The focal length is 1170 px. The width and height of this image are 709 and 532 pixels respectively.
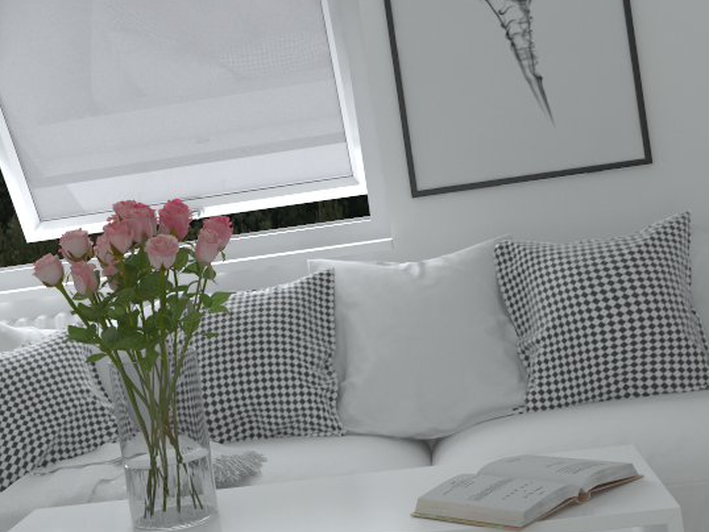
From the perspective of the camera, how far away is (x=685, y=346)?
2.99 metres

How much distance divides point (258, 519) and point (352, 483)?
244mm

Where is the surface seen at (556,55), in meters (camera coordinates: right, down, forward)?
(0.61, -0.63, 3.55)

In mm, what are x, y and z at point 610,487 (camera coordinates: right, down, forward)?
(428, 372, 2012)

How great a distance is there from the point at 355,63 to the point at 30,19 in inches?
43.1

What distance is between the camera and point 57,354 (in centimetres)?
309

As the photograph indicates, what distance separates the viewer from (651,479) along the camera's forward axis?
2.03 metres

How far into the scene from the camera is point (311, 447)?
292cm

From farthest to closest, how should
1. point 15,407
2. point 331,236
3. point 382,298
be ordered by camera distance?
point 331,236
point 382,298
point 15,407

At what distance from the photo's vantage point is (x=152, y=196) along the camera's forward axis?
4187 millimetres

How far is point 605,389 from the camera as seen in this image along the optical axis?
3.00 meters

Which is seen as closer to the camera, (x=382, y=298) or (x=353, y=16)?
(x=382, y=298)

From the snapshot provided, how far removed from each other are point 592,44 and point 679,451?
1422mm

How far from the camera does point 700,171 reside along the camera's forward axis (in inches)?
140

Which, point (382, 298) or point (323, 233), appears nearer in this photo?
point (382, 298)

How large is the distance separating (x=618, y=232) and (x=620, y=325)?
0.65 metres

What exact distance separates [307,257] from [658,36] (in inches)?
48.8

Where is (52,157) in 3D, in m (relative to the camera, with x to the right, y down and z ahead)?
(-1.08, -0.39, 4.09)

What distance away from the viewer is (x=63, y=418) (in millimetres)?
3001

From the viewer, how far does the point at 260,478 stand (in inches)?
107

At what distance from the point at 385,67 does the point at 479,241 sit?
607 mm

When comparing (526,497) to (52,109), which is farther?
(52,109)

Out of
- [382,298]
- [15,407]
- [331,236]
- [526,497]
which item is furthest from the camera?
[331,236]
